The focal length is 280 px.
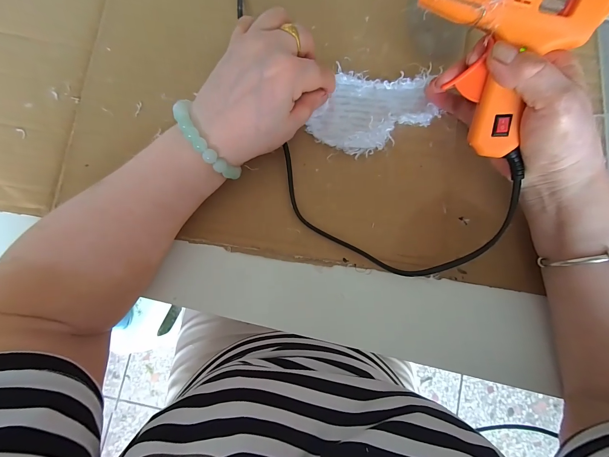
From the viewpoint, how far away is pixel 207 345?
1.309 feet

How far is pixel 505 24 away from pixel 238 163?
202 mm

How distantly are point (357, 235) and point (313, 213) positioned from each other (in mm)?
43

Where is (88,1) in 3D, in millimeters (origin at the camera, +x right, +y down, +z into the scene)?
(-204, -215, 265)

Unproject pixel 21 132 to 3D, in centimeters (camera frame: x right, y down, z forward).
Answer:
(-24.7, -8.3, 24.4)

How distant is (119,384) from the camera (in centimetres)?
95.4

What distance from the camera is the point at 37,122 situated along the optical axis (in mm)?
247

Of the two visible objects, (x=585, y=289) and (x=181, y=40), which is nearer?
(x=585, y=289)

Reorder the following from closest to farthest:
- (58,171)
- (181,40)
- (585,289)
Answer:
(585,289)
(58,171)
(181,40)

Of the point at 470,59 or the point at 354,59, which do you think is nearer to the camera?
the point at 470,59

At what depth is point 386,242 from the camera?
0.251 m

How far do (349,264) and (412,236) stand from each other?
63 millimetres

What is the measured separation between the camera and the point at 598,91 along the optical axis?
0.914 feet

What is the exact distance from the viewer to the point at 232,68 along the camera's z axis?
19.4cm

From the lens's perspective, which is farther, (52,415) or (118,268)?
(118,268)

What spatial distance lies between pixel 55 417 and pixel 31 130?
0.236 meters

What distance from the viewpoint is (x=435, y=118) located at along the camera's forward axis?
26.4cm

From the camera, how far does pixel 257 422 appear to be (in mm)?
181

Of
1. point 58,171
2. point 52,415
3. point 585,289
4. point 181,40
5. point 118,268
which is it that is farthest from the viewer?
point 181,40

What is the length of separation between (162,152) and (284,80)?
9.9cm

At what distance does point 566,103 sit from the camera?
17.3cm

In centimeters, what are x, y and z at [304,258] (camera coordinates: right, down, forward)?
(0.0, 2.7, 24.9)

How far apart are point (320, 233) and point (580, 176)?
19.1 centimetres
